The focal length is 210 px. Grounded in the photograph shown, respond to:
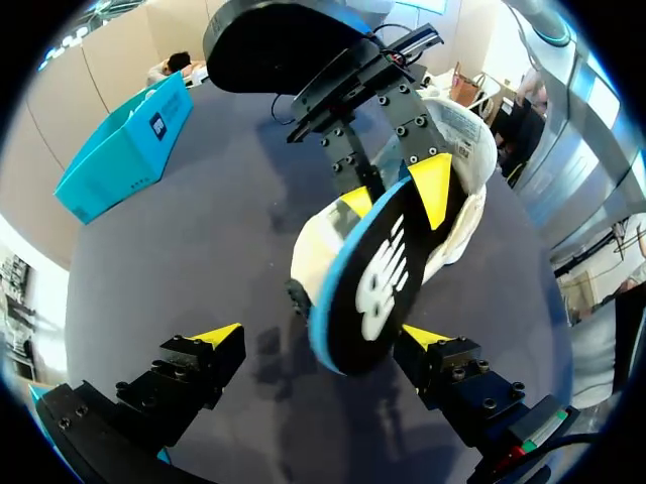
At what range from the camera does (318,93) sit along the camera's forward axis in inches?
4.24

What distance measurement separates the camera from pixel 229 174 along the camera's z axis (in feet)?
0.96

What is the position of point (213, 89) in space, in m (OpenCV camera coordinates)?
(-0.373, -0.548, 0.519)

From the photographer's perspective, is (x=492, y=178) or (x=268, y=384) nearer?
(x=268, y=384)

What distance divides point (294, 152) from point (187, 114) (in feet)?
1.34

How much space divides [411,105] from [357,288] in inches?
3.70

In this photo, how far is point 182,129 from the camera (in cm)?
39.0

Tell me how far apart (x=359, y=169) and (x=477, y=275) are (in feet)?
0.68

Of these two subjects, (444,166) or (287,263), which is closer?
(444,166)

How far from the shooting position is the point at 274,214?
0.834 ft

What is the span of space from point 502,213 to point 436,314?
220 millimetres

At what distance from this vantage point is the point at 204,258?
229mm

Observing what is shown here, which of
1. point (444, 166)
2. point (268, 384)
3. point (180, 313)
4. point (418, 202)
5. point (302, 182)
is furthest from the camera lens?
point (302, 182)

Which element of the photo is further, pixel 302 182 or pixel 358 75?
pixel 302 182

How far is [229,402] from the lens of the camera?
15.6cm

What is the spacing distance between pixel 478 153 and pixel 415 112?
4.9 cm

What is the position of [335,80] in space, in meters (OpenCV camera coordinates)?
(0.008, -0.097, 0.097)

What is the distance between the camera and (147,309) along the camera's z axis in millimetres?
198

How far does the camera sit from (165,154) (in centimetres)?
32.0

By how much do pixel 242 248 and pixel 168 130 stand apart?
0.37m

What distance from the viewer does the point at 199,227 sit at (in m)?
0.25

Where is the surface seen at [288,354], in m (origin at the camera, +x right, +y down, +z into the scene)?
(-0.031, 0.102, 0.182)

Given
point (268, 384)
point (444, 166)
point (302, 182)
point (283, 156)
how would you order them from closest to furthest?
point (444, 166)
point (268, 384)
point (302, 182)
point (283, 156)
